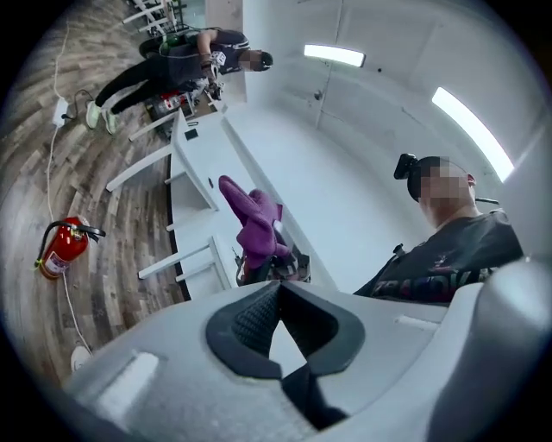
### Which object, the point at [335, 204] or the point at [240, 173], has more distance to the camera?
the point at [240, 173]

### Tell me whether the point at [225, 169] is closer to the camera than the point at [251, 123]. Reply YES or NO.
YES

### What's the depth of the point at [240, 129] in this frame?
2.19 metres

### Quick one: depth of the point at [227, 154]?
2.00 metres

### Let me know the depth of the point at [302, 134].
2.16 metres

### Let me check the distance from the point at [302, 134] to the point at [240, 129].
1.19 metres

